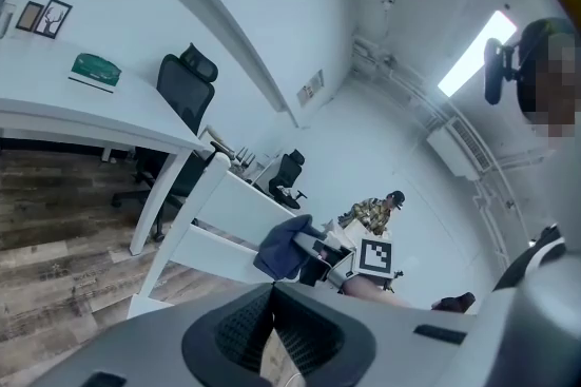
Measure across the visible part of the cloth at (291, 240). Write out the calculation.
True size ≈ 15.6 cm
Endpoints: (268, 274), (310, 215)
Size in pixels = √((310 - 268)² + (274 - 215)²) = 72 px
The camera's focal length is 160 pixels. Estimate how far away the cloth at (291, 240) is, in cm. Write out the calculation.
Depth = focal length · true size / size in pixels = 160 · 15.6 / 72 = 34.7 cm
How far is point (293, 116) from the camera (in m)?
2.34
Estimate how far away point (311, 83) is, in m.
1.95
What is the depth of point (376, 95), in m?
2.21
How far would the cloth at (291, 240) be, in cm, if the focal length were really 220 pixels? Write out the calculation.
Depth = focal length · true size / size in pixels = 220 · 15.6 / 72 = 47.7 cm
